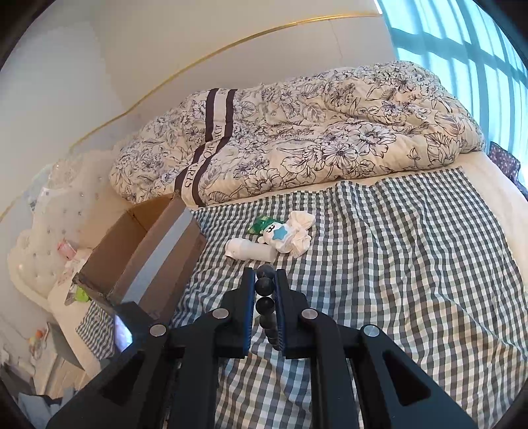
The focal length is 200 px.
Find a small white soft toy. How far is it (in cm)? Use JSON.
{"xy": [290, 237], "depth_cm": 34.8}
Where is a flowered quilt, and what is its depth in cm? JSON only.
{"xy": [378, 119], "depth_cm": 45.8}
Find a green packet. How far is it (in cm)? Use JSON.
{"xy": [263, 221], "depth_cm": 42.2}
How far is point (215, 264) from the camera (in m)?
0.42
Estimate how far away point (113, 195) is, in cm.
86.7
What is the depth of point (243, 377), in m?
0.22
